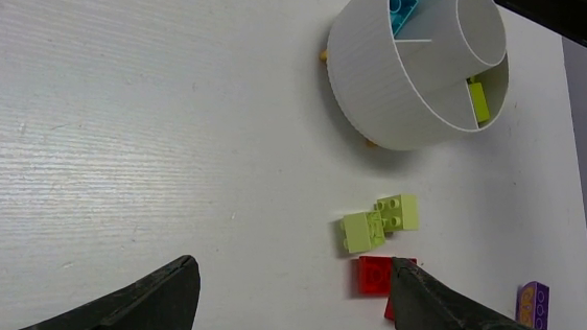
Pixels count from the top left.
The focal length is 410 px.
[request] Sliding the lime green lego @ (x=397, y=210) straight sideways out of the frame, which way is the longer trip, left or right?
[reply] left
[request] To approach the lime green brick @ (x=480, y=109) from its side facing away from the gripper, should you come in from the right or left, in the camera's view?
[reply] right
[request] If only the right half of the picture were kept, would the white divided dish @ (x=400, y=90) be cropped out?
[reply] no
